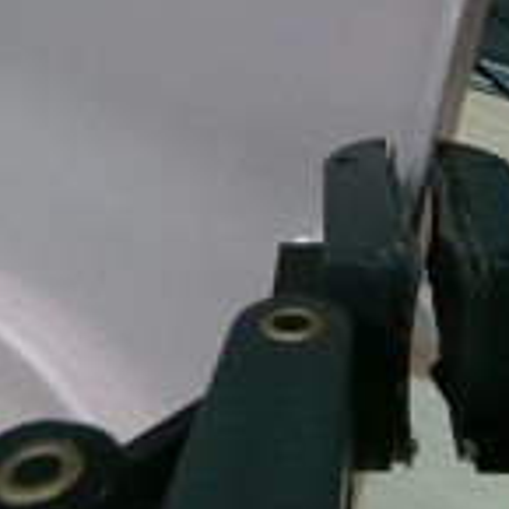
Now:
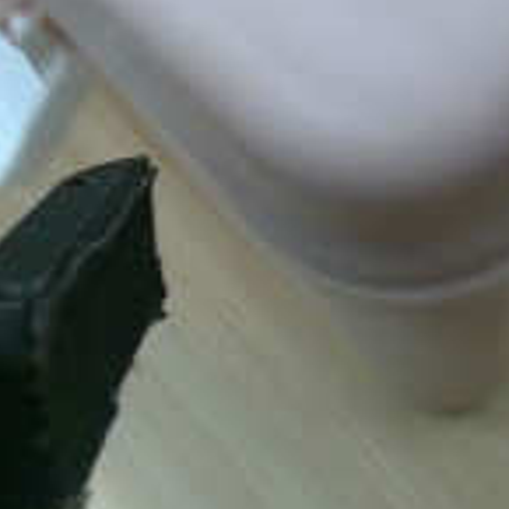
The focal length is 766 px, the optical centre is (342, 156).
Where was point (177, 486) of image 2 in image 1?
out of view
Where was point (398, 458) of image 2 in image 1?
out of view
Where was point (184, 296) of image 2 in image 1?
out of view
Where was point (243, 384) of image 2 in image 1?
out of view
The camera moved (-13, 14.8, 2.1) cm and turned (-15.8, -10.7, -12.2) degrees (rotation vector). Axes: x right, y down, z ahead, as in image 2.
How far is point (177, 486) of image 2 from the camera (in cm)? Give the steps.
Same point in image 1: out of view, so can't triangulate
Depth ≈ 21.3 cm
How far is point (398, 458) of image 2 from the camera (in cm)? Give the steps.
Same point in image 1: out of view, so can't triangulate
Depth ≈ 20.8 cm
